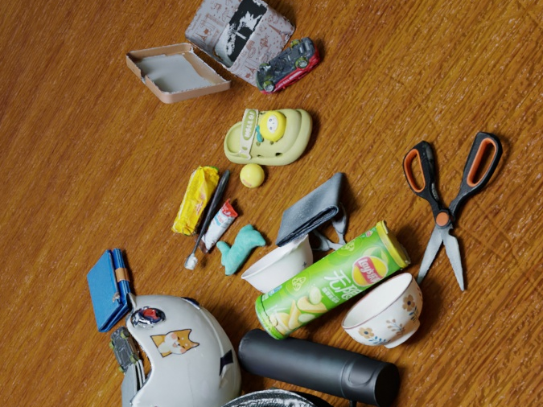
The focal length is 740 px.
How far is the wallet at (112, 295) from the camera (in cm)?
140.0
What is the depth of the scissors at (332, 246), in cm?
108.5
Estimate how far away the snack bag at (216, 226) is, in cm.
125.8
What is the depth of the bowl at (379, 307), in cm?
96.7
